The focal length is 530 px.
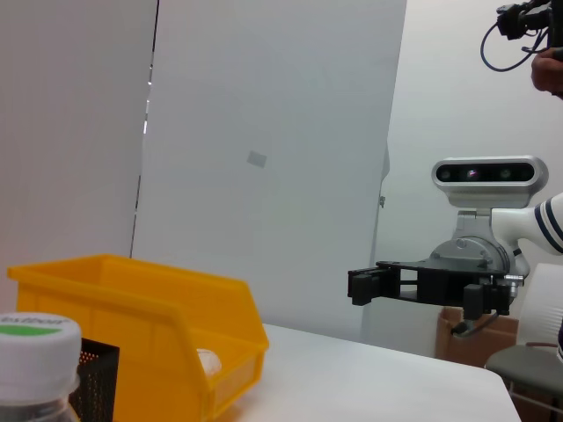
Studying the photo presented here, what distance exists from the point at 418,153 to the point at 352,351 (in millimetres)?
1974

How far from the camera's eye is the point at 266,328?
2.729ft

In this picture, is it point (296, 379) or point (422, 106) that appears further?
point (422, 106)

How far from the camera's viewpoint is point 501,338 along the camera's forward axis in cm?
244.0

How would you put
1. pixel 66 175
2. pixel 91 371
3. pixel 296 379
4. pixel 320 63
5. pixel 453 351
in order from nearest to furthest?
pixel 91 371 → pixel 296 379 → pixel 66 175 → pixel 320 63 → pixel 453 351

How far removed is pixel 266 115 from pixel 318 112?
8.2cm

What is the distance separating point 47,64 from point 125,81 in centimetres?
17.4

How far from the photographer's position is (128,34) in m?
0.808

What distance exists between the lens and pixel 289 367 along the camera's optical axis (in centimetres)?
67.1

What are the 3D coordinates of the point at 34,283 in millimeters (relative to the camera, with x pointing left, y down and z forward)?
(216, 63, 486)

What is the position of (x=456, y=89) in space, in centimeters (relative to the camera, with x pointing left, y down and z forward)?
(-85.3, -58.5, 253.9)

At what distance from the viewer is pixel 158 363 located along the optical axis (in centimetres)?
45.3

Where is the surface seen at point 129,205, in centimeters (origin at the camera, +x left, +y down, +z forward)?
(24.0, -1.4, 88.4)

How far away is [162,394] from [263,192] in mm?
458

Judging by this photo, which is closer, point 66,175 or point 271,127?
point 66,175

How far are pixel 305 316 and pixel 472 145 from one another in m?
1.962

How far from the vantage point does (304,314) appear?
86.7 cm

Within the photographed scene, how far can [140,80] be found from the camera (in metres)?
0.858

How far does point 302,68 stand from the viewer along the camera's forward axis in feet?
2.763

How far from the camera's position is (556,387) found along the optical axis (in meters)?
1.722

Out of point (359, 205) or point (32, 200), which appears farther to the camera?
point (359, 205)

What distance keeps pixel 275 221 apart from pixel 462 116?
1.952 meters

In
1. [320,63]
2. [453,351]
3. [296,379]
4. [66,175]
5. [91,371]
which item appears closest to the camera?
[91,371]
